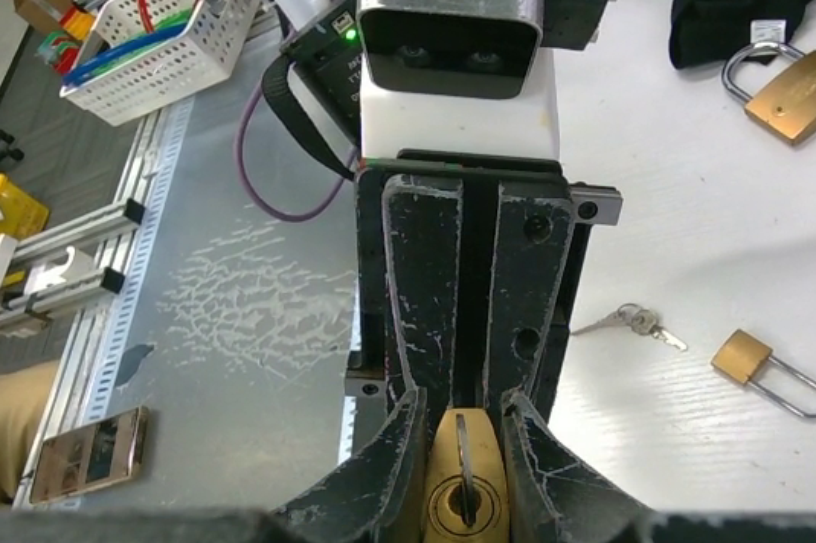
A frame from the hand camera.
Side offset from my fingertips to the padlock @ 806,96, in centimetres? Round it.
24 centimetres right

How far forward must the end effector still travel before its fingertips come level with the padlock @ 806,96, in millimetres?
324 millimetres

